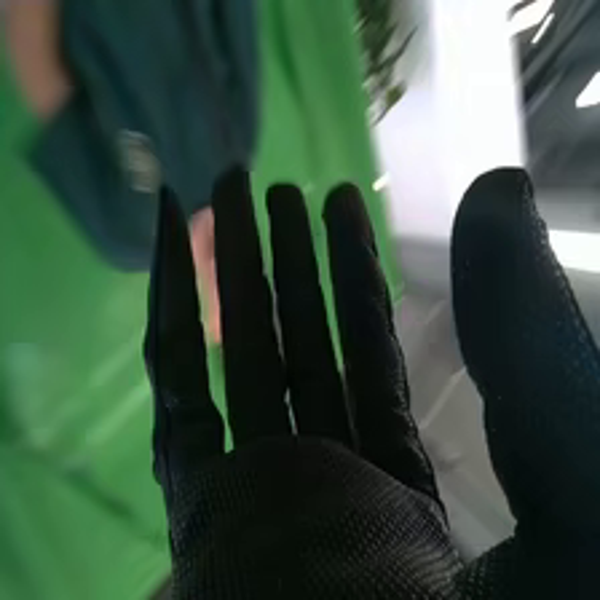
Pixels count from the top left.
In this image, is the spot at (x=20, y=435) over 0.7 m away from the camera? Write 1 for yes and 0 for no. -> 1
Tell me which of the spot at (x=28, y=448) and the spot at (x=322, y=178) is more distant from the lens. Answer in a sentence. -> For the spot at (x=28, y=448) versus the spot at (x=322, y=178), the deeper object is the spot at (x=322, y=178).
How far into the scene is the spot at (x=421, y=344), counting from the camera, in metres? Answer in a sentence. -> Seen from the camera, the spot at (x=421, y=344) lies at a depth of 3.372 m.
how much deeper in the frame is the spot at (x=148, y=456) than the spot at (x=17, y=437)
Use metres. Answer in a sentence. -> Taking the spot at (x=17, y=437) as the reference, the spot at (x=148, y=456) is farther away by 0.220 m.
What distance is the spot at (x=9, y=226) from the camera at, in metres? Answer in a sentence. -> In this image, the depth of the spot at (x=9, y=226) is roughly 0.965 m.
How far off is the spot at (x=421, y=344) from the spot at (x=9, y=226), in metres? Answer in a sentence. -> The actual distance between the spot at (x=9, y=226) and the spot at (x=421, y=344) is close to 3.334 m.
